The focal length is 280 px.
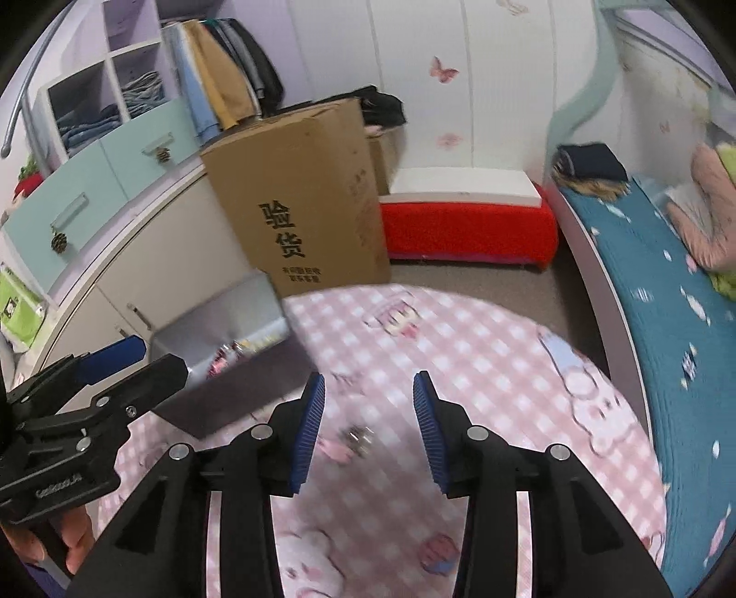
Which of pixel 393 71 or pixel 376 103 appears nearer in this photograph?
pixel 376 103

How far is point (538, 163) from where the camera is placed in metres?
1.080

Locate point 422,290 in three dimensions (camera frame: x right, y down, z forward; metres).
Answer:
(0.055, -0.019, 0.288)

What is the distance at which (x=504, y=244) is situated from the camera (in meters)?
1.098

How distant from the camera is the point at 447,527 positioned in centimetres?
14.3

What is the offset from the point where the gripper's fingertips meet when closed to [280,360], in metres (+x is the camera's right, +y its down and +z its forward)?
(-0.068, 0.002, 0.075)

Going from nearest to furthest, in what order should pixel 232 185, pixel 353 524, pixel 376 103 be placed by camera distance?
pixel 353 524 → pixel 232 185 → pixel 376 103

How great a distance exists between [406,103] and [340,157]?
2.258ft

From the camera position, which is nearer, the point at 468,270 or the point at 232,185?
the point at 232,185

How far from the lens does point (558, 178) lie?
944 millimetres

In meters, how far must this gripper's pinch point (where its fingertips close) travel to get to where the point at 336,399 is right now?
0.108

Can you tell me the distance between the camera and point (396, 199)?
1.114 metres

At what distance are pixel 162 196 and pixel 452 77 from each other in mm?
1219

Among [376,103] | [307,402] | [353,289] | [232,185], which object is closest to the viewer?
[307,402]

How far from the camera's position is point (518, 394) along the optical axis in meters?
0.195

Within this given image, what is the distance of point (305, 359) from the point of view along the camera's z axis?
0.218m

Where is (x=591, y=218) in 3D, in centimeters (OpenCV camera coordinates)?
(80.5, -32.7, 76.0)

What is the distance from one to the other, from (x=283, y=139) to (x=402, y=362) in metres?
0.642

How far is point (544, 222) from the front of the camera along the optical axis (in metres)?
0.962

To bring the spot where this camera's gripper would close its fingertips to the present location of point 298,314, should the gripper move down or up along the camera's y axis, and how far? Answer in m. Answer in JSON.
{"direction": "up", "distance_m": 0.030}

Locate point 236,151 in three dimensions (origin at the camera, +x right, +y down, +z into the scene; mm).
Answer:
(-373, -440, 647)

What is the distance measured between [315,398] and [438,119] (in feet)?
4.467

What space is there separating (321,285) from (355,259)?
0.190m

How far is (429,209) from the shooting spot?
106.9 cm

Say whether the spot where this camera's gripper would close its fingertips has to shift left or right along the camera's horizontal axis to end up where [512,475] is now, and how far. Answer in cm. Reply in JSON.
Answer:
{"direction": "right", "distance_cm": 3.5}

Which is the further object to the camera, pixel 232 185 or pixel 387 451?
pixel 232 185

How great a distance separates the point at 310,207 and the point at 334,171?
139mm
